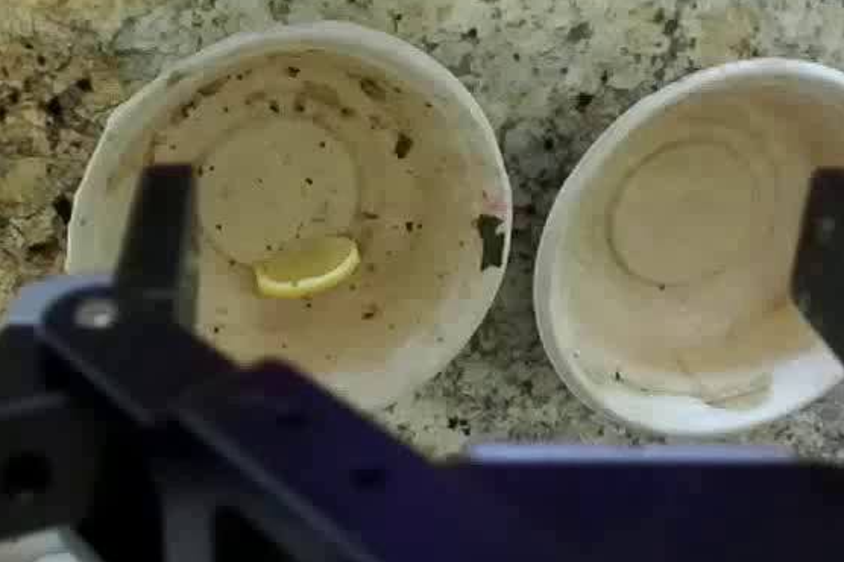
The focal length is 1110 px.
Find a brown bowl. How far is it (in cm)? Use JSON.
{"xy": [281, 176], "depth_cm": 56.2}
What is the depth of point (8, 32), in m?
0.52
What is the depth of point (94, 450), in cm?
11.5
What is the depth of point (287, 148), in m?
0.56
